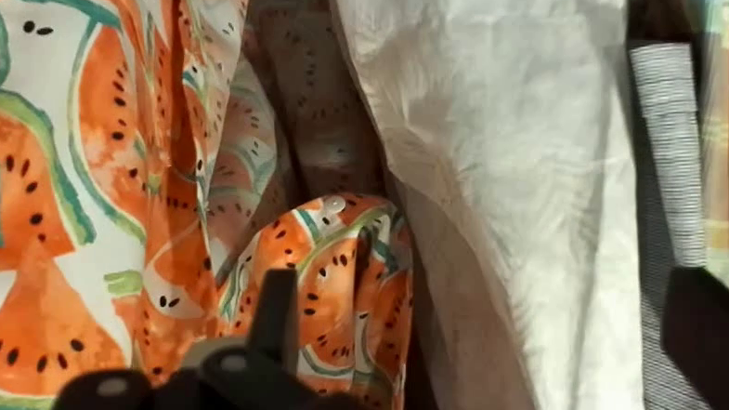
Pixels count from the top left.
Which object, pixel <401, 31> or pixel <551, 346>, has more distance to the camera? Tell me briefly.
Pixel <401, 31> sits farther back.

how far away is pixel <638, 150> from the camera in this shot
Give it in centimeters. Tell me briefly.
Roughly 28.4 centimetres from the viewpoint.

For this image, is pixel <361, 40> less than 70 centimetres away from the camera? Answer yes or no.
Yes

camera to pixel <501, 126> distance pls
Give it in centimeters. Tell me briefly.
28.5 centimetres.

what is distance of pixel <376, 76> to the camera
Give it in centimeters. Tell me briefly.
Somewhere near 32.4 centimetres.

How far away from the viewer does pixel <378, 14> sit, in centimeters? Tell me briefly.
Depth: 31.6 centimetres.

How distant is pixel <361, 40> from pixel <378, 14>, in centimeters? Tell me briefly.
Around 1.5 centimetres, point to point.

